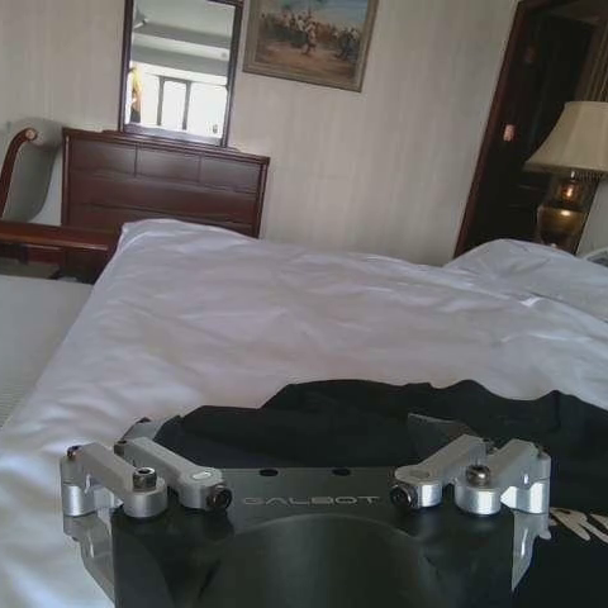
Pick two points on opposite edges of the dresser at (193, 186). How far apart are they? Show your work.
Physical size ~ 113.5 cm
Edges: (64, 178), (264, 191)
Size in the image = sqrt((264 - 64)**2 + (191 - 178)**2) = 200 px
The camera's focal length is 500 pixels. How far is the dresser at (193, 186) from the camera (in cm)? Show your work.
Distance from the camera = focal length * physical size / size in the image = 500 * 113.5 / 200 = 283.8 cm
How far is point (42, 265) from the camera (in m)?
3.196
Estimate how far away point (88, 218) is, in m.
2.871
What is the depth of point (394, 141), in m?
3.467
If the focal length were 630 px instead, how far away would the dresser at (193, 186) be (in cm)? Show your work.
Distance from the camera = focal length * physical size / size in the image = 630 * 113.5 / 200 = 357.5 cm
